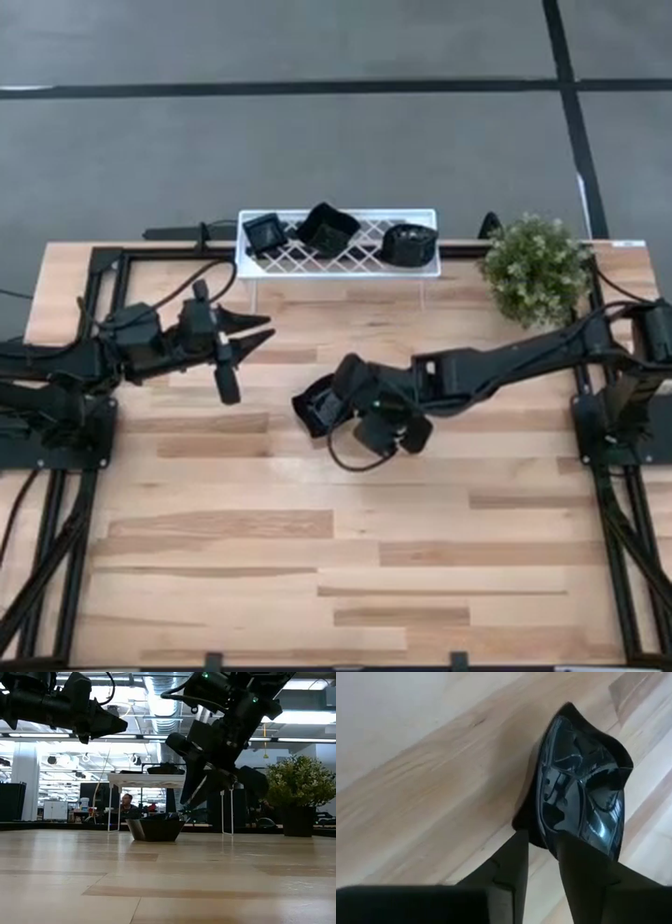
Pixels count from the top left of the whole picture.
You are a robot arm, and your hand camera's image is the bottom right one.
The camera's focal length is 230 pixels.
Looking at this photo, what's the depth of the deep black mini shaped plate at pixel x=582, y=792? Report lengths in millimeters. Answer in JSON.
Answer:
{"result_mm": 134}
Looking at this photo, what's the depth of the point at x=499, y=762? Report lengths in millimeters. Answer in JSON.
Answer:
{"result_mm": 158}
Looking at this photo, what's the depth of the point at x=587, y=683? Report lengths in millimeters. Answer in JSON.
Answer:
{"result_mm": 183}
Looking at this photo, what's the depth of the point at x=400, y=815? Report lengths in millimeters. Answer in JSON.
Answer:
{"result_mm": 135}
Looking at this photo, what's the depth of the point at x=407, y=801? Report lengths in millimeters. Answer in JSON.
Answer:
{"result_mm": 136}
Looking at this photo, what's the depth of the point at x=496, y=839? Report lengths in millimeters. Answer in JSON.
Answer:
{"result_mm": 166}
